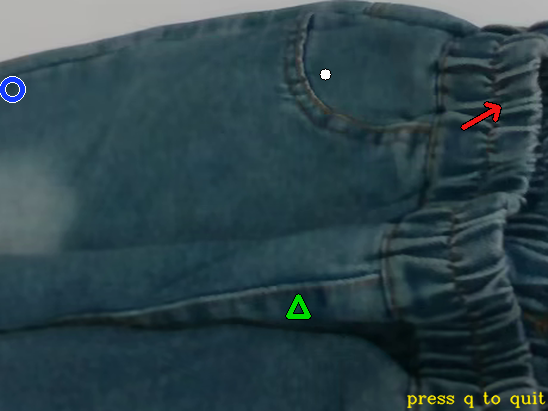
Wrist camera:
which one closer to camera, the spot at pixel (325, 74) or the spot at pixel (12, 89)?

Of the spot at pixel (325, 74) and the spot at pixel (12, 89), the one in front from the camera's view is the spot at pixel (325, 74).

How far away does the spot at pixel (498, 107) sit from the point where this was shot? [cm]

The depth of the spot at pixel (498, 107) is 27.8 cm.

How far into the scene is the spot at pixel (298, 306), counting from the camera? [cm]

Relative to the camera, the spot at pixel (298, 306) sits at a depth of 27.1 cm.

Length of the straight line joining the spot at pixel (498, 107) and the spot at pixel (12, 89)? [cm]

Measured in 3D, the distance from the spot at pixel (498, 107) to the spot at pixel (12, 89) is 30.4 cm.

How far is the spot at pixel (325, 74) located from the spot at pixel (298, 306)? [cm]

As the crow flies, the spot at pixel (325, 74) to the spot at pixel (298, 306) is 11.7 cm.

